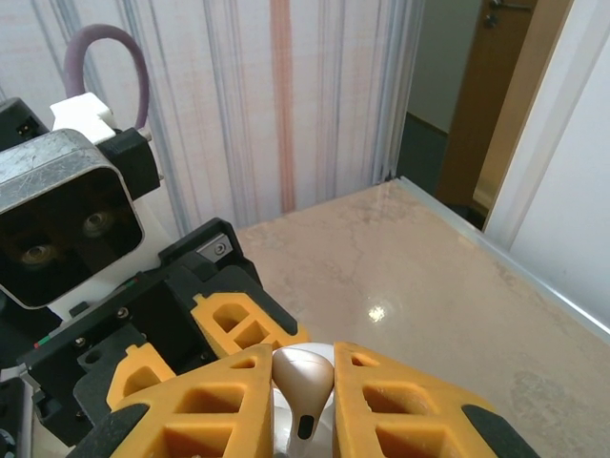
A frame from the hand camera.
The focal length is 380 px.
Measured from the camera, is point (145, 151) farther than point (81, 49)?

No.

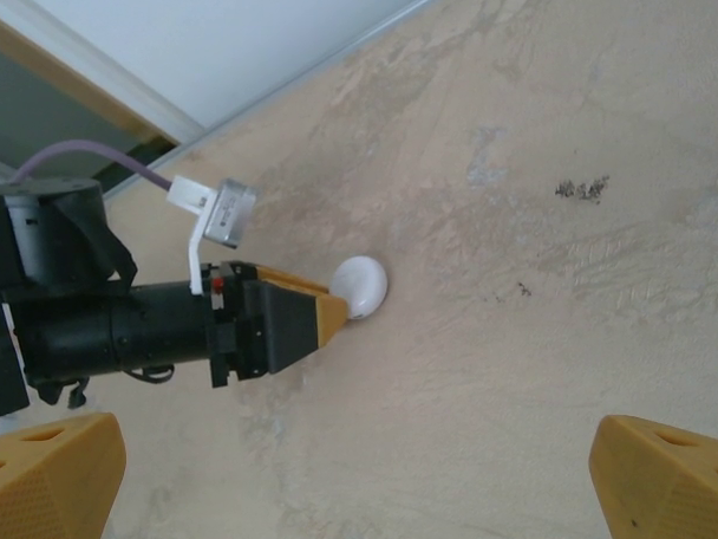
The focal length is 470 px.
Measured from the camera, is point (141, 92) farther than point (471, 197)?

Yes.

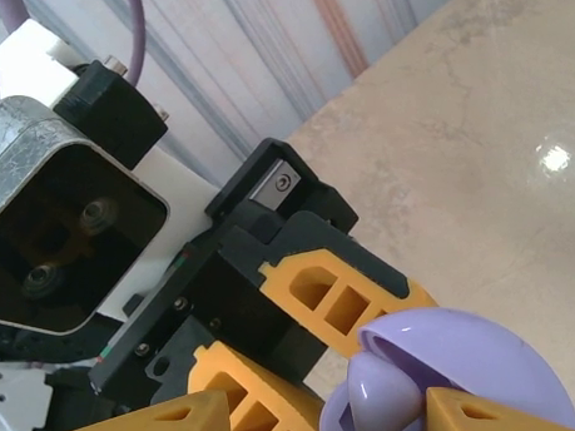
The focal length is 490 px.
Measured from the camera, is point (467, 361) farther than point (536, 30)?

No.

